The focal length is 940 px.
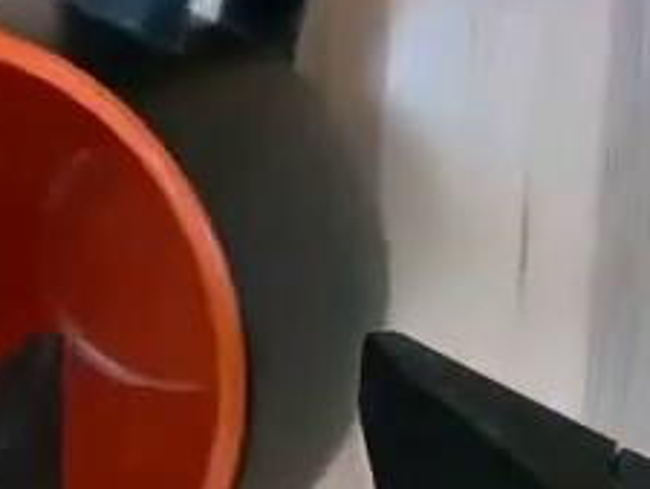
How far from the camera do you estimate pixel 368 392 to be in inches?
4.16

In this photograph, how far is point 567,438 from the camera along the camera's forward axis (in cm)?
8.3

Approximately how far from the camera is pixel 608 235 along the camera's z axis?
213mm

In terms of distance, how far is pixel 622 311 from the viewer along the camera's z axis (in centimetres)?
21.4

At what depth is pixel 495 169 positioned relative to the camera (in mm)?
215

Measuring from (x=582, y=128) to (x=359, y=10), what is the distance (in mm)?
54

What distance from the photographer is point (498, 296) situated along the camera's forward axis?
21.9cm

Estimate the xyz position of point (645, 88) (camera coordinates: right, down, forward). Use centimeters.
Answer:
(6.4, -3.2, 20.8)

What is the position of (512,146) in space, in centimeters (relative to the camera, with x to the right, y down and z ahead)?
(3.9, -2.1, 21.3)

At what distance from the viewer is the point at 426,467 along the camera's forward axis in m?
0.091

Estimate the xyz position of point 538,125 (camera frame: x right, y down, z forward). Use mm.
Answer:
(44, -25, 212)

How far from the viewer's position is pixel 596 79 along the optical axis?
20.9 centimetres

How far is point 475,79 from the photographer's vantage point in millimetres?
213

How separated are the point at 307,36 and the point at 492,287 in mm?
70
